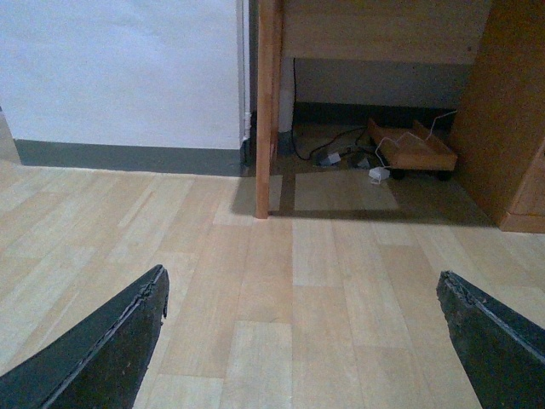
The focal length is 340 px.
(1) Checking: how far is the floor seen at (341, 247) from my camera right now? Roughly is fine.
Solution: The floor seen at (341, 247) sits about 0.96 m away.
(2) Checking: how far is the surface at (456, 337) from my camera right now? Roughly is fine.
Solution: The surface at (456, 337) sits about 0.09 m away.
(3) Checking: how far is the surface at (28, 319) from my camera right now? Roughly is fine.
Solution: The surface at (28, 319) sits about 0.71 m away.
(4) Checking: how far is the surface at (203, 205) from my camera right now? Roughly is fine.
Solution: The surface at (203, 205) sits about 1.13 m away.
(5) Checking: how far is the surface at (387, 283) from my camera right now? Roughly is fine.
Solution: The surface at (387, 283) sits about 0.84 m away.
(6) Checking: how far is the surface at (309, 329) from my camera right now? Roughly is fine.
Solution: The surface at (309, 329) sits about 0.71 m away.
